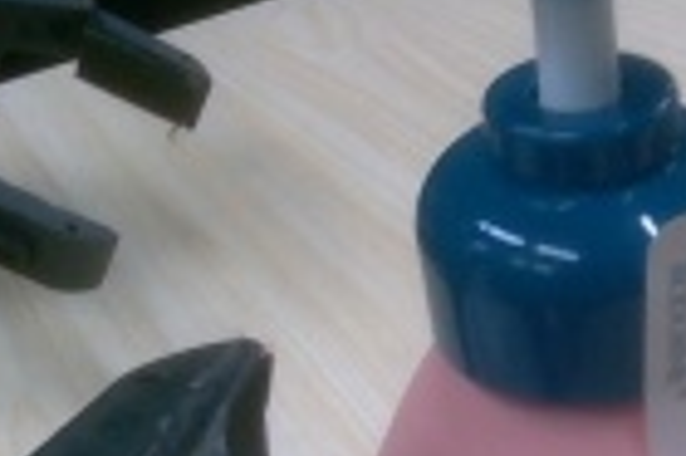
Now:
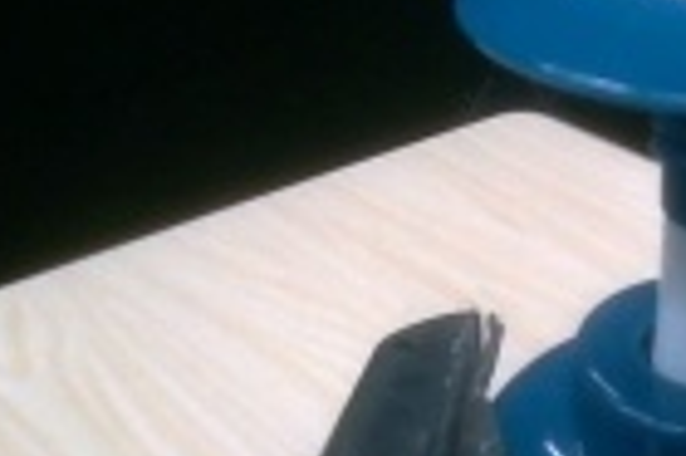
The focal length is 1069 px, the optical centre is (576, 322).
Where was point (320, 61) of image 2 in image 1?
out of view
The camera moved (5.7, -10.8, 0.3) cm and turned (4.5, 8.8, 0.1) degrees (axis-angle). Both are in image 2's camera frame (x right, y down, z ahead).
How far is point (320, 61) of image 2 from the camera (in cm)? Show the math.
Match in image 1: out of view, so can't triangulate
Estimated depth ≈ 122.1 cm
